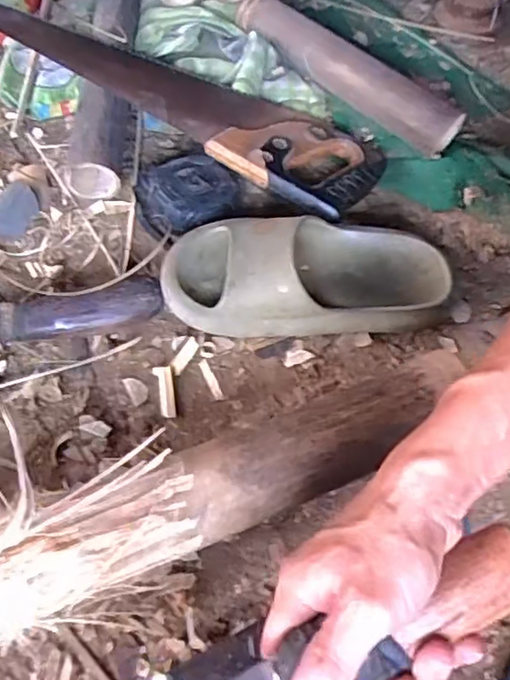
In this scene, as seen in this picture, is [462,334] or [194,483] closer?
[194,483]

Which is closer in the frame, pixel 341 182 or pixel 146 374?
pixel 146 374

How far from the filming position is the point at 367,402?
1.438 feet

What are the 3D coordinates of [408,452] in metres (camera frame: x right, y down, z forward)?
(0.077, 0.056, 0.330)

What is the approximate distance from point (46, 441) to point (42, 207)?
228 millimetres

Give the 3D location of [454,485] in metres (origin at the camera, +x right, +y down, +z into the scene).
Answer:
(0.099, 0.071, 0.328)

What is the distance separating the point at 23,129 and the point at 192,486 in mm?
427

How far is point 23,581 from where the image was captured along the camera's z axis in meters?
0.360

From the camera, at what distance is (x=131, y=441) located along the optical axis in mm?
469

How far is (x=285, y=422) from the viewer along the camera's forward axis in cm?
43.0

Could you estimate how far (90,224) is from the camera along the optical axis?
551 mm

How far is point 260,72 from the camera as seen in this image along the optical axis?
0.629 meters

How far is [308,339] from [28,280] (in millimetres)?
255

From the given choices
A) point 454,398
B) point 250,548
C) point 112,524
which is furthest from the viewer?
point 250,548

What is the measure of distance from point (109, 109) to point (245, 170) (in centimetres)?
14.5

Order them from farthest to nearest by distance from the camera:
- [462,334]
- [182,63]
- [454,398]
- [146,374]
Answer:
[182,63], [462,334], [146,374], [454,398]

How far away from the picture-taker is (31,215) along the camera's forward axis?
54.5cm

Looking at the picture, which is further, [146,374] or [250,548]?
[146,374]

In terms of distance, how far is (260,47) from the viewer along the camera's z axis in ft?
2.054

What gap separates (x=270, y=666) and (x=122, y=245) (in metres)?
0.364

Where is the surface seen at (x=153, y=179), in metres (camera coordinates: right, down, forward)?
(-0.093, -0.148, 0.534)

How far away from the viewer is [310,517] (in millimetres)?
462

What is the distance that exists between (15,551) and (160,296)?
218mm
